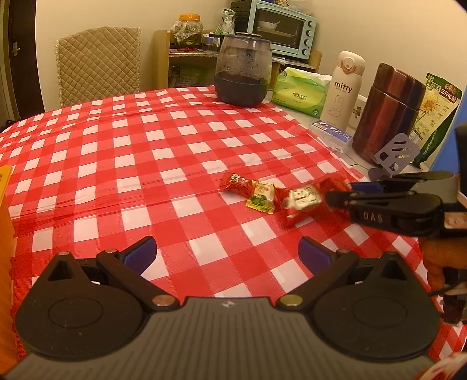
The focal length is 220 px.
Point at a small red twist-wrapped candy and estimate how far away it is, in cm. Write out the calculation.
Pixel: (234, 182)
Edge pixels: (221, 179), (252, 188)
Span in the image = sqrt((252 - 221)**2 + (188 - 179)**2) = 32 px
Real span ~ 3.9 cm
Depth = focal length * real span / span in the image = 220 * 3.9 / 32 = 26.8 cm
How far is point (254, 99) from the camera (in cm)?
46.1
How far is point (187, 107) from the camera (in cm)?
42.8
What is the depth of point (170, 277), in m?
0.167
